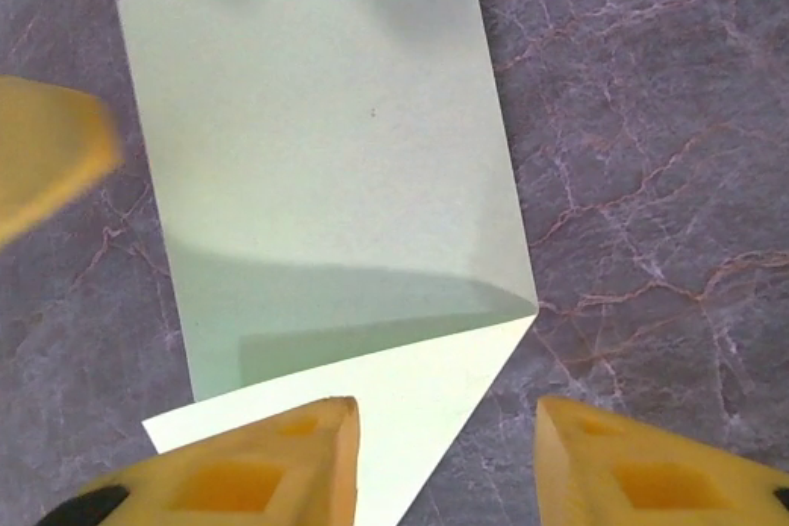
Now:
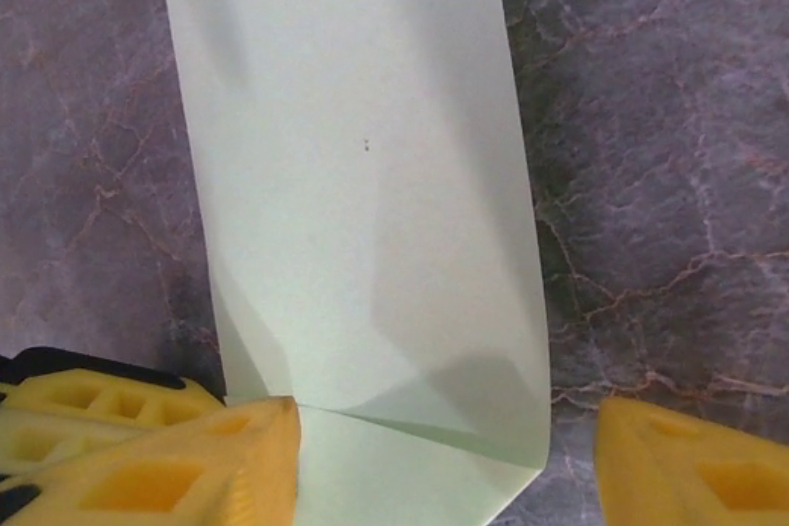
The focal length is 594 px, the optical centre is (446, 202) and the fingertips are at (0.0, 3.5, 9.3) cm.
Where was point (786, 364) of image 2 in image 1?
[624, 278]
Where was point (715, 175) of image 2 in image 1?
[570, 155]
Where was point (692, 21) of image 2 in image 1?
[548, 57]
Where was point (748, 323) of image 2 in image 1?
[599, 254]
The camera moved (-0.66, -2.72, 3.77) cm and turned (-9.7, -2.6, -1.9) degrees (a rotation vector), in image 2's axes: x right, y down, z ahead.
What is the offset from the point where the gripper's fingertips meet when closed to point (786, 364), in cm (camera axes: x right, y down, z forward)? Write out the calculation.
In image 1: (624, 278)
Lens distortion: small
With the camera's turn undone = (624, 278) rotated by (9.7, 2.6, 1.9) degrees = (651, 184)
Parallax in y = 184 - 364 = -180 px
Pixels from centre = 184 - 202 = -18 px
Depth = (focal length * move down - pixels from centre * move ahead) / parallax = (594 * (-2.72) - (-18) * 3.77) / (-180) = (-1615.68 - (-67.86)) / (-180) = -1547.82 / (-180) = 8.6 cm
Right of the camera = (x - centre x) * depth / focal length = (786 - 446) * 8.6 / 594 = 4.9 cm
Down from the camera = (y - centre y) * depth / focal length = (364 - 202) * 8.6 / 594 = 2.3 cm
From the fingertips = (right, down, depth) - fingertips = (4.9, 2.3, 8.6) - (0.0, 3.5, 9.3) = (4.9, -1.2, -0.7) cm
Is that point where the fingertips would close? maybe
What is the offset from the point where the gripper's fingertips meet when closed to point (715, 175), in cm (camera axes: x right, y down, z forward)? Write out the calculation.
In image 1: (570, 155)
Lens distortion: small
With the camera's turn undone = (570, 155) rotated by (9.7, 2.6, 1.9) degrees = (606, 55)
Parallax in y = 55 - 175 = -120 px
Pixels from centre = 55 - 202 = -147 px
Depth = (focal length * move down - pixels from centre * move ahead) / parallax = (594 * (-2.72) - (-147) * 3.77) / (-120) = (-1615.68 - (-554.19)) / (-120) = -1061.49 / (-120) = 8.8 cm
Right of the camera = (x - centre x) * depth / focal length = (715 - 446) * 8.8 / 594 = 4.0 cm
Down from the camera = (y - centre y) * depth / focal length = (175 - 202) * 8.8 / 594 = -0.4 cm
From the fingertips = (right, down, depth) - fingertips = (4.0, -0.4, 8.8) - (0.0, 3.5, 9.3) = (4.0, -3.9, -0.5) cm
Is that point where the fingertips would close? no
